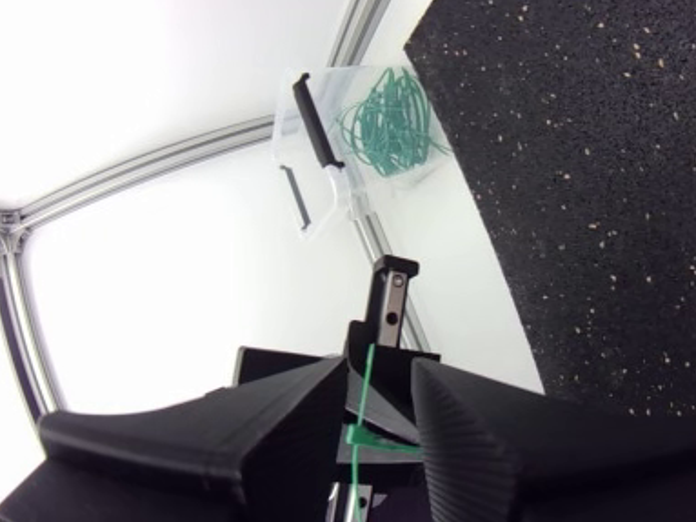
[request] If I drew a straight line from the spot at (x=564, y=199) to the spot at (x=284, y=279), how long would it be, in centimeters?
[reply] About 57.1 cm.
[request] Tell me the distance from the viewpoint to the spot at (x=284, y=279). Give it in centimeters.
[reply] About 80.2 cm.
[request] How far apart are the spot at (x=656, y=317) and the spot at (x=237, y=50) in real space, point to point, in centimeters?
[reply] About 63.5 cm.
[request] For the spot at (x=524, y=251) and the spot at (x=656, y=317), whose distance to the camera is larger?
[reply] The spot at (x=524, y=251).
[request] Is the spot at (x=237, y=50) farther from the camera than the spot at (x=109, y=51), or is it the other way around?
[reply] The spot at (x=237, y=50).
[request] is the camera less than 70 cm away from the spot at (x=273, y=24)
(Y/N)
[reply] Y.
[request] Camera-to-spot at (x=564, y=199) range, in centimeters?
[reply] About 33.9 cm.
